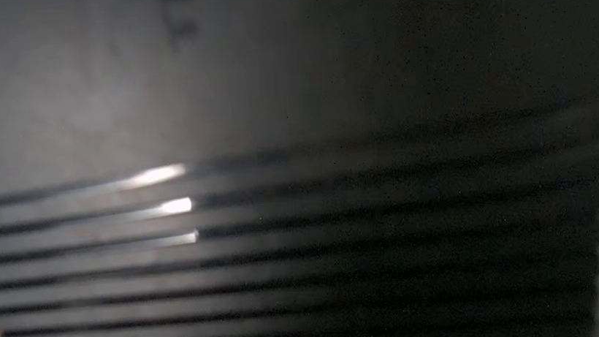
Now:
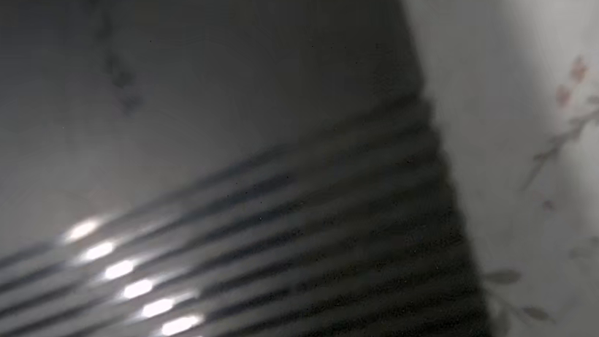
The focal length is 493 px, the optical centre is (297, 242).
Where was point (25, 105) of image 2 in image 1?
moved
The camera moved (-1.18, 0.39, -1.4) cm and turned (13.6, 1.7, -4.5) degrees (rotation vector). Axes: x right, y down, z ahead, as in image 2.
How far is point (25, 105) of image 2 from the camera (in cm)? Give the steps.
Same point in image 1: it moved, so can't triangulate
Estimated depth ≈ 6.4 cm
